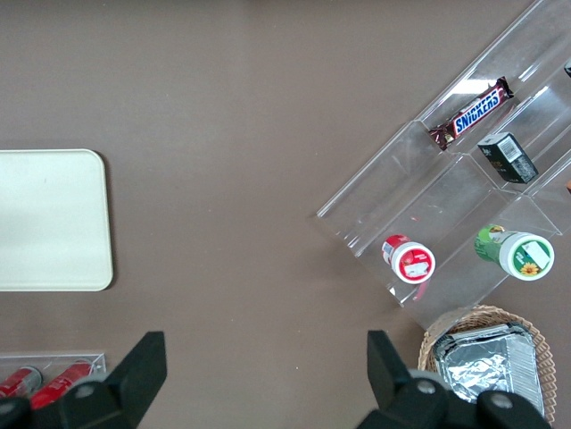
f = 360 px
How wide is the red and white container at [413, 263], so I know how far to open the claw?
4.5 centimeters
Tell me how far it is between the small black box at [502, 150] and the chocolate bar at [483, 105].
9.6 centimeters
